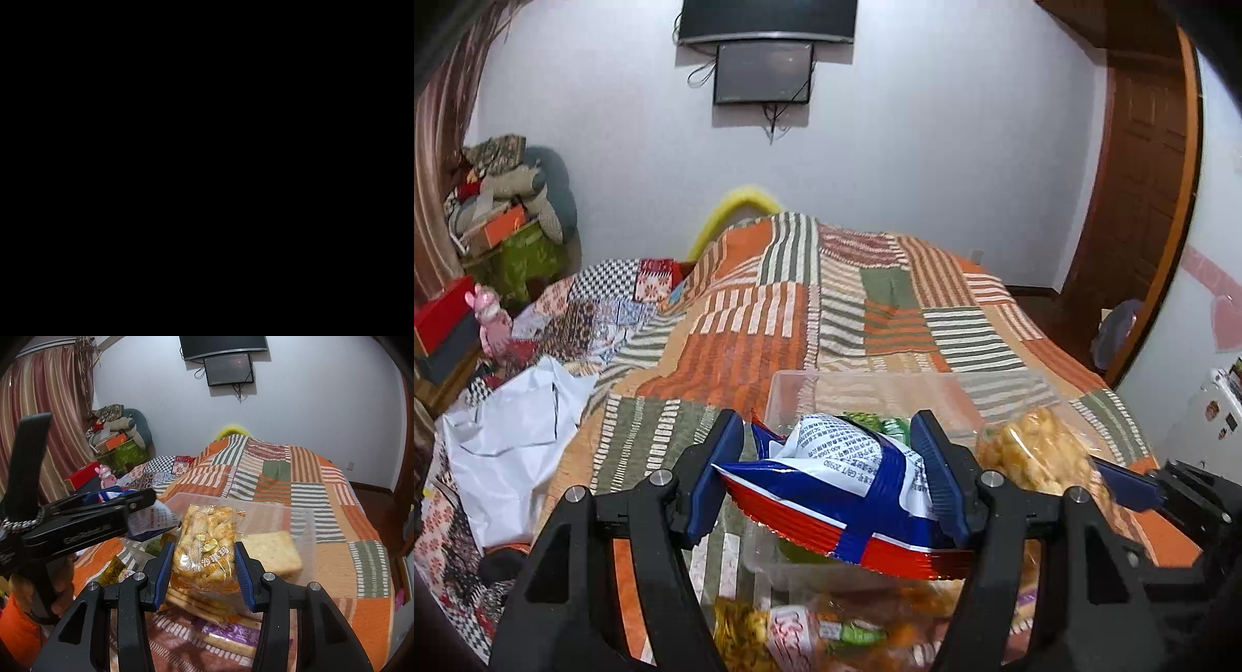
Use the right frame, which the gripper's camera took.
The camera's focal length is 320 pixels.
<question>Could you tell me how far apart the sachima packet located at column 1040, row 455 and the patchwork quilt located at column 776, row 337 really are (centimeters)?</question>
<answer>They're about 36.4 cm apart.</answer>
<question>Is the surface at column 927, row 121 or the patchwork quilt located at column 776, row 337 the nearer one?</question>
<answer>The patchwork quilt located at column 776, row 337 is nearer the lens.</answer>
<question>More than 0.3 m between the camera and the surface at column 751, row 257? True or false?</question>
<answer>true</answer>
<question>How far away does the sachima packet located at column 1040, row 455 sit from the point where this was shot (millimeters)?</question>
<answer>It's about 110 mm away.</answer>
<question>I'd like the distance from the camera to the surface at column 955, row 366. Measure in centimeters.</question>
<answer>Roughly 43.1 cm from the viewpoint.</answer>
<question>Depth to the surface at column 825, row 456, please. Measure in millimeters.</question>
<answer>Maybe 92 mm.</answer>
